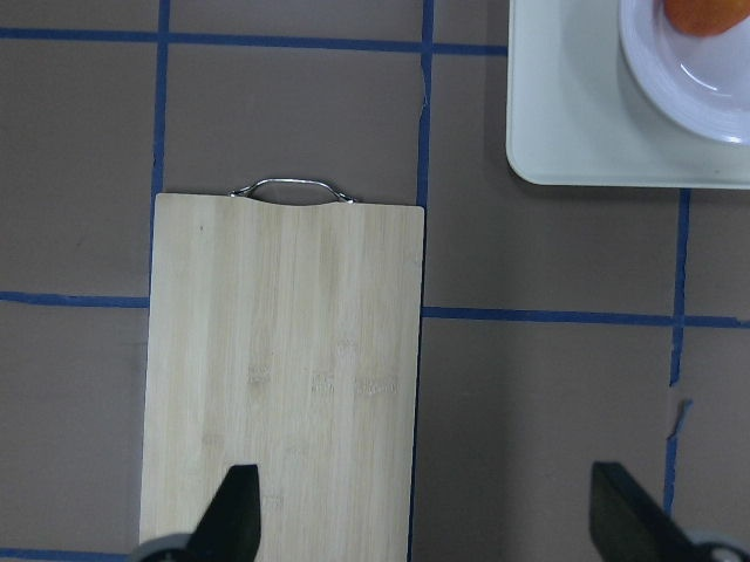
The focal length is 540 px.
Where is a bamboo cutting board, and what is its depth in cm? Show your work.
Position in the image: (285, 321)
Edges: (148, 374), (415, 387)
Size in pixels = √((415 − 148)² + (387 − 374)²) = 267 px
Actual size ≈ 24.1 cm
Depth = focal length × actual size ÷ size in pixels = 540 × 24.1 ÷ 267 = 48.7 cm
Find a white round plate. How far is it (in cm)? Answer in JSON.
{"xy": [694, 76], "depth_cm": 49.5}
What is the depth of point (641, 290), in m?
0.50
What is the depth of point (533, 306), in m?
0.50
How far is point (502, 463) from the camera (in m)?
0.50
